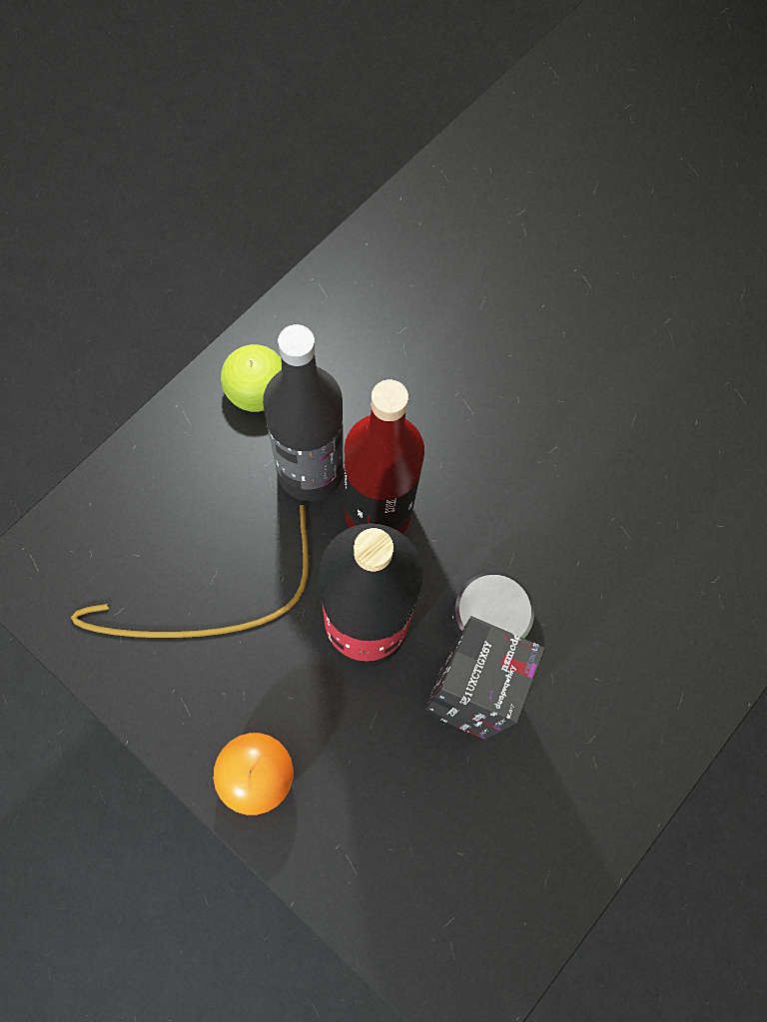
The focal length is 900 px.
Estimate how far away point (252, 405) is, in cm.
101.3
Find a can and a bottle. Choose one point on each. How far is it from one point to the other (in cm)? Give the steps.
Can: at (494, 604), depth ≈ 95.7 cm
Bottle: at (383, 462), depth ≈ 81.0 cm
Gap across the image ≈ 18.6 cm
Depth gap = 95.7 − 81.0 = 14.7 cm
Straight-line distance = √(gap across the image² + depth gap²) = √(18.6² + 14.7²) = 23.7 cm
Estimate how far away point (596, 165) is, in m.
1.19
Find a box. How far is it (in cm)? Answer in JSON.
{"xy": [484, 680], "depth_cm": 77.3}
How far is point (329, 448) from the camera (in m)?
0.90
